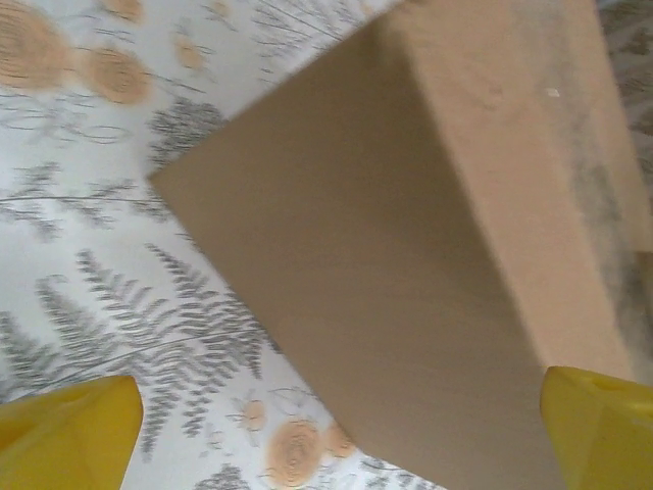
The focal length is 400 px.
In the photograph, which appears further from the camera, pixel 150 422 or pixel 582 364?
pixel 150 422

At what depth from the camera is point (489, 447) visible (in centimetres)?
15.8

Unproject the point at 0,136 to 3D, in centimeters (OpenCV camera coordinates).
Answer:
(-13.6, -4.5, 16.2)

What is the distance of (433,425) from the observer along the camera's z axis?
17.6 centimetres

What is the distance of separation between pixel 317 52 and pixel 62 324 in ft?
0.776

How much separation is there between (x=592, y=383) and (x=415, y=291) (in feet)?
0.175

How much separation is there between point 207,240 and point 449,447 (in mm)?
151

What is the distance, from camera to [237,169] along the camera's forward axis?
0.145 m

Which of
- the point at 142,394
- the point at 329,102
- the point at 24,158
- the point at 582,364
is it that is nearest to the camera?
the point at 329,102

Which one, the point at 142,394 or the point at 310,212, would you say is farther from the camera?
the point at 142,394

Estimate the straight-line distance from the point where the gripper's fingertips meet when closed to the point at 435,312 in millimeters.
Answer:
46

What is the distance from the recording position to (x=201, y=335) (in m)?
0.210

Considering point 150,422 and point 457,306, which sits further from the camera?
point 150,422

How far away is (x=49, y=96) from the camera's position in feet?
0.573

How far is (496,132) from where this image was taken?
98mm

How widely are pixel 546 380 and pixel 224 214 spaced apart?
0.133 meters

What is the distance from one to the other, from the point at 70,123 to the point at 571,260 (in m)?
0.210

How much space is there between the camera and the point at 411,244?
4.39 inches

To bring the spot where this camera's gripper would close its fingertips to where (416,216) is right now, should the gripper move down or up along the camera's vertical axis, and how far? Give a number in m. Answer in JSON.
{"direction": "up", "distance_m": 0.042}

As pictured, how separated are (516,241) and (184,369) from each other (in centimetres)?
17.1

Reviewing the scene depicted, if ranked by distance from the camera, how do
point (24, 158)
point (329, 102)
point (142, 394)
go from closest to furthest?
point (329, 102), point (24, 158), point (142, 394)

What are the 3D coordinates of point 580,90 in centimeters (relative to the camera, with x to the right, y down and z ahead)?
(8.8, -5.5, 13.8)

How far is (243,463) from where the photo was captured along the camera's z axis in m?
0.218

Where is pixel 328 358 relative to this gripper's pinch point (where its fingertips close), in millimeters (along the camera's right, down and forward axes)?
(-3, 23, 108)

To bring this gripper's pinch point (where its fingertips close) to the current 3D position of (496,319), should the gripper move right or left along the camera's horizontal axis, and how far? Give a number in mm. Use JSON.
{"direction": "right", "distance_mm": 44}

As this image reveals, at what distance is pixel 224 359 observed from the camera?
218mm

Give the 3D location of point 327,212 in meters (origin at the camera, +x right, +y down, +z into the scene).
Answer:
(-0.001, -0.010, 0.127)
